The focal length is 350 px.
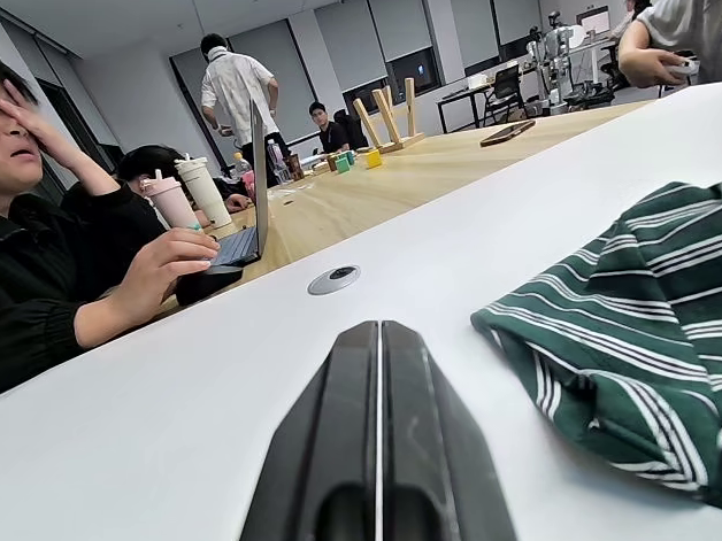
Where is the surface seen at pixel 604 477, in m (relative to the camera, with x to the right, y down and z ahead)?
(0.078, 0.066, 0.105)

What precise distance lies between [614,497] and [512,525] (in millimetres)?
79

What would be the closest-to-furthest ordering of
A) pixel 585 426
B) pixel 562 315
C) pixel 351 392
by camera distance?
pixel 351 392
pixel 585 426
pixel 562 315

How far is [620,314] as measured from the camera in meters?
0.158

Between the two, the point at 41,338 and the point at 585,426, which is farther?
the point at 41,338

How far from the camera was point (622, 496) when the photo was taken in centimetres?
9.8

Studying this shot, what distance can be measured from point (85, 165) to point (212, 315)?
59.4 cm

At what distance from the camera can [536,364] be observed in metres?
0.153

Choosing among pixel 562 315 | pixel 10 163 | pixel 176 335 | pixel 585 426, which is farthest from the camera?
pixel 10 163

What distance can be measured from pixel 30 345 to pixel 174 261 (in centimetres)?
17.1

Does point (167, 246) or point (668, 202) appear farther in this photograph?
point (167, 246)

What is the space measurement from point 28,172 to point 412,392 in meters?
0.865

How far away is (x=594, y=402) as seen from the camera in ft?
0.385

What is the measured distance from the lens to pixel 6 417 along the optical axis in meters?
0.305

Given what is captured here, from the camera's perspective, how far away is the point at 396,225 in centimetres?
42.6

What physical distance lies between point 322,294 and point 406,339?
0.251 m

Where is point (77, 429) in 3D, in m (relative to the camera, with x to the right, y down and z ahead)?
(-0.207, 0.116, 0.249)

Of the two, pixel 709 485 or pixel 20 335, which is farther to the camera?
pixel 20 335

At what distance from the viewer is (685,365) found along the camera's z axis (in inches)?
4.69

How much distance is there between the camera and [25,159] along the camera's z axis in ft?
2.116

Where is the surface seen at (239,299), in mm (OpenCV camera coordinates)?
(-132, 32, 379)

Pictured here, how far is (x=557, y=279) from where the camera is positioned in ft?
0.658

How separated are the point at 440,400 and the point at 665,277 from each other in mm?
163
